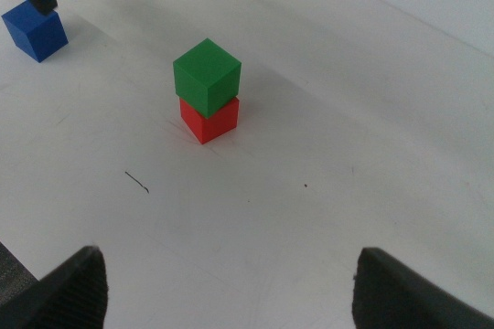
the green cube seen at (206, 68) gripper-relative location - Left: 1cm, then up: 2cm, then forward: 32cm
